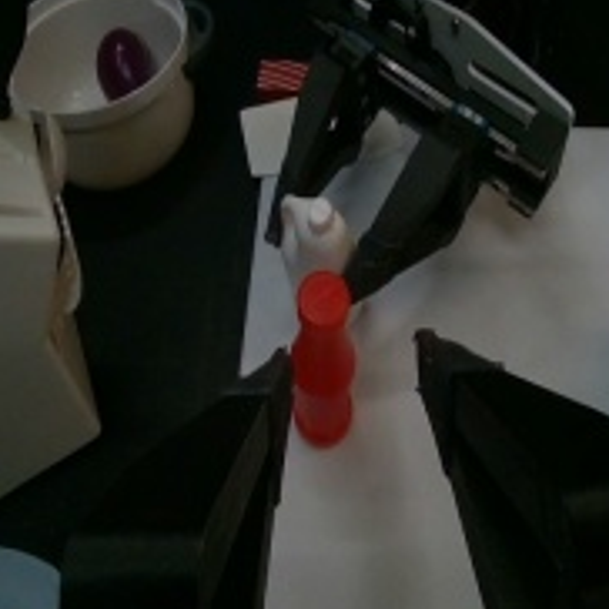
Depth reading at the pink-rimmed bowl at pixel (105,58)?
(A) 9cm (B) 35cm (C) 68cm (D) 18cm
B
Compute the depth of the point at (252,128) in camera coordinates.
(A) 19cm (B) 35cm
B
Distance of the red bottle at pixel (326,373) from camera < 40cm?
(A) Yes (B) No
A
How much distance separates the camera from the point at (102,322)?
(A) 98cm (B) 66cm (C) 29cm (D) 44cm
C
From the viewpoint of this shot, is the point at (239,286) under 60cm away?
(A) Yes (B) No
A
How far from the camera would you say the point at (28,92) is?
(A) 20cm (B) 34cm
B
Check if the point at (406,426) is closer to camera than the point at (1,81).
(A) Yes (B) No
B
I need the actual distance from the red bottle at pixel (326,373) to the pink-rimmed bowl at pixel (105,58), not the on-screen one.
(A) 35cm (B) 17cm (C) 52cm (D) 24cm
D
